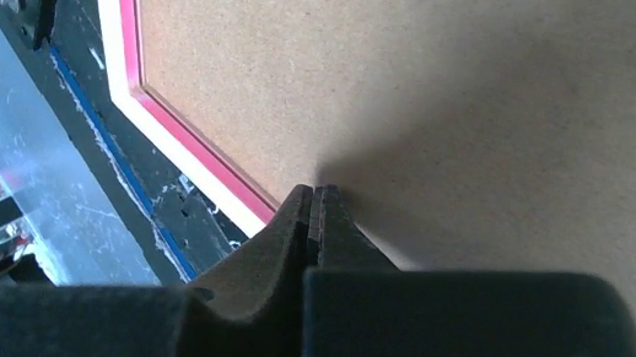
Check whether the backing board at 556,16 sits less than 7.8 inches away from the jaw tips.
Yep.
